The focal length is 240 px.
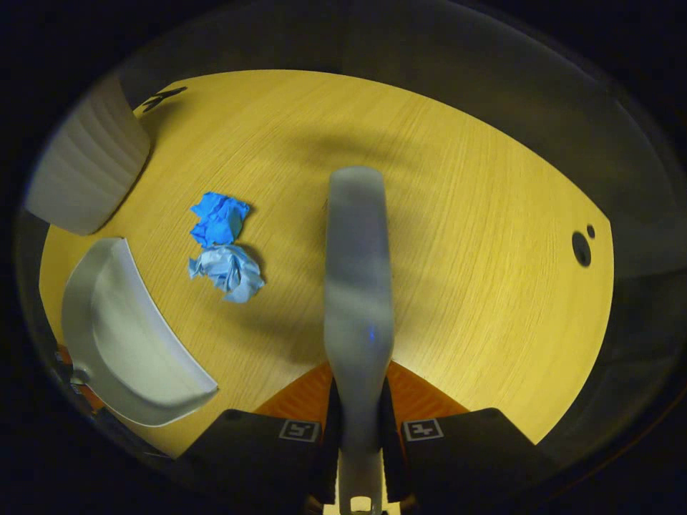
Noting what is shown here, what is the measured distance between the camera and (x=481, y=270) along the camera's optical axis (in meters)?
0.173

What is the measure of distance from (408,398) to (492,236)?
0.173 meters

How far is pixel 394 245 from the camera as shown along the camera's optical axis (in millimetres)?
174

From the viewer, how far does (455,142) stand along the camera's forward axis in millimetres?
201

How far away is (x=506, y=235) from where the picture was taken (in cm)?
18.0

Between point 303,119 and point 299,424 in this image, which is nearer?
point 299,424

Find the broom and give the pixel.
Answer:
(358, 264)

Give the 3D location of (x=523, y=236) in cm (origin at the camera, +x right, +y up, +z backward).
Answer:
(18.4, 2.6, -18.1)

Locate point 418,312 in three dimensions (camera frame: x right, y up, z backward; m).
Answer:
(0.057, -0.048, -0.164)

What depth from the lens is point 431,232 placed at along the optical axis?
0.583 ft

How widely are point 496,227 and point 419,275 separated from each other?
0.099m

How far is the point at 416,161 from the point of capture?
7.60 inches

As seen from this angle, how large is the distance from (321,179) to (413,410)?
0.192 m

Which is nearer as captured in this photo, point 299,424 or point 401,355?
point 299,424

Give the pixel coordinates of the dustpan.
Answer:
[125, 343]

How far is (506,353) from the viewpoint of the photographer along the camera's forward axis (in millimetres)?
156

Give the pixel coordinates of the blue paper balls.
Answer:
[222,247]

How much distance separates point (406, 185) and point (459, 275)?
0.098 meters

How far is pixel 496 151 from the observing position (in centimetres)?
20.3

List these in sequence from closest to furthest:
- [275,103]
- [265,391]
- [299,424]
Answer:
[299,424]
[265,391]
[275,103]
